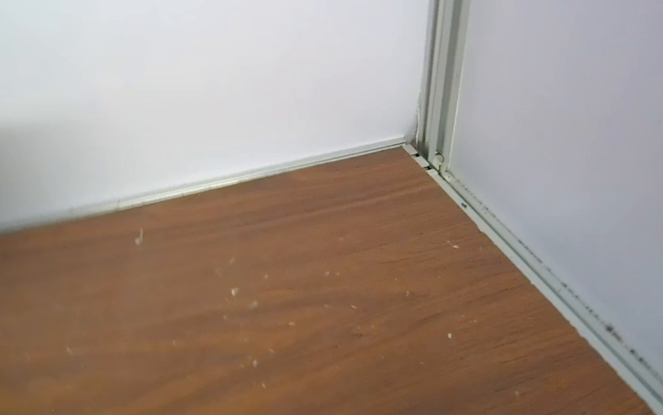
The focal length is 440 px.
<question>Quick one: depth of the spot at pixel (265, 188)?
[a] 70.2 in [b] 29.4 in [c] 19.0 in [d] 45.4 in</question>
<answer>c</answer>
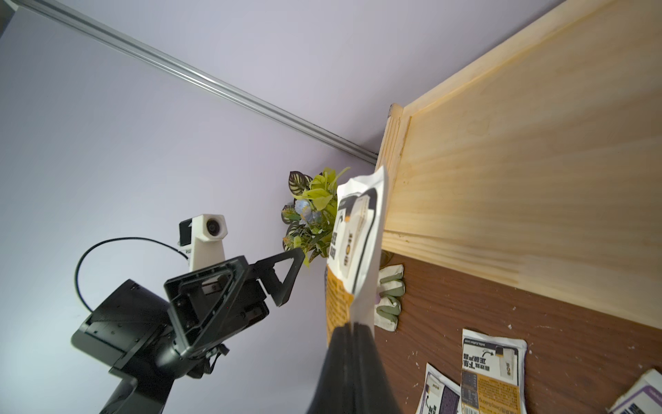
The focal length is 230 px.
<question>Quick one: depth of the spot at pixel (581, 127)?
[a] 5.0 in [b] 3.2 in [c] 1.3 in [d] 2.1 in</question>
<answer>a</answer>
